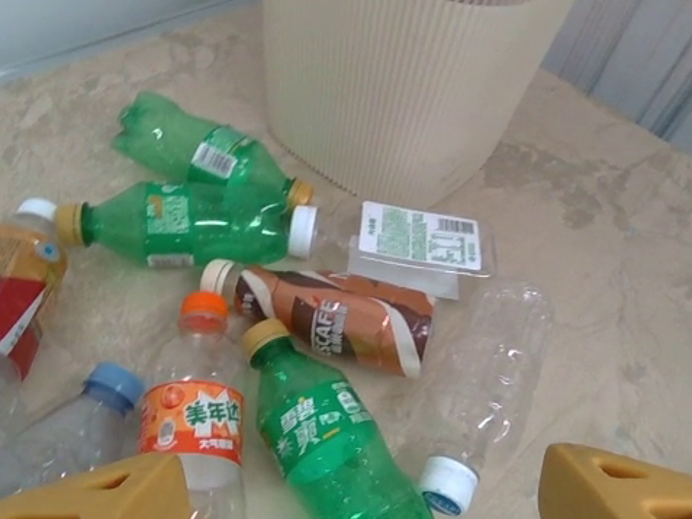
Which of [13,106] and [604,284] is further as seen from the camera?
[13,106]

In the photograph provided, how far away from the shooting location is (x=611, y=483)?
74 millimetres

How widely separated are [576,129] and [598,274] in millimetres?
211

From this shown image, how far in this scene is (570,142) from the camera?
0.61m

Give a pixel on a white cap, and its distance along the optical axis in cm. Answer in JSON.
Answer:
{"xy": [449, 483], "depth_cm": 31.3}

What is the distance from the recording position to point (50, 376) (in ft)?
1.19

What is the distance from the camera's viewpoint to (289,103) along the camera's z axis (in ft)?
1.61

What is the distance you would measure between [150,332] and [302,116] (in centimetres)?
21.9

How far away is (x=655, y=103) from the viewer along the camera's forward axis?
0.69 meters

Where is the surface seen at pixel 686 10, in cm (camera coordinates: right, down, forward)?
(38.0, -27.7, 62.2)

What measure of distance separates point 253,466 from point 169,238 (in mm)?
162

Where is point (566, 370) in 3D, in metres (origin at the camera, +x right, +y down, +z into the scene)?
(0.167, 0.084, 0.423)

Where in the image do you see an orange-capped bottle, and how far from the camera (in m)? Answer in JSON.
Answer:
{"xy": [193, 422], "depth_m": 0.298}

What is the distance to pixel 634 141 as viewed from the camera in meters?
0.63

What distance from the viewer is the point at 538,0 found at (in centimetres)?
36.1

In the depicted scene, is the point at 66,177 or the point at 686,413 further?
the point at 66,177

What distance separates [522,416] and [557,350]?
0.11m

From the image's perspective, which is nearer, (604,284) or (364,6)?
(364,6)

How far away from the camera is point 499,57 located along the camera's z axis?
1.268 ft

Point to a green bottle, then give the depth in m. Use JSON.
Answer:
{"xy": [332, 460], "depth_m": 0.301}
